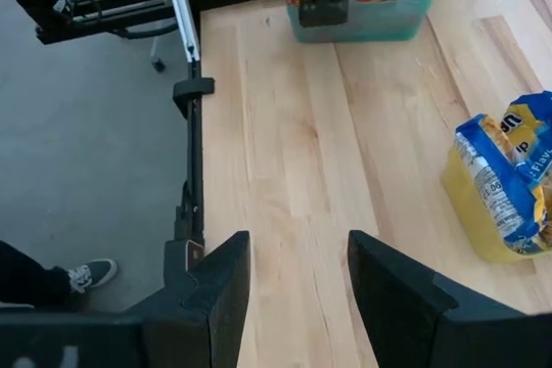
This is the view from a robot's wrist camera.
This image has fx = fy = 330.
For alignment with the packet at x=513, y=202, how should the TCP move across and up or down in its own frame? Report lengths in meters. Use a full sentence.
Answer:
It's 0.176 meters to the right and 0.044 meters down in the gripper's frame.
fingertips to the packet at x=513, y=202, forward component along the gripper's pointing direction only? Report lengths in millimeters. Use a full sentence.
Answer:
The approach-axis offset between the TCP and the packet at x=513, y=202 is 136 millimeters.
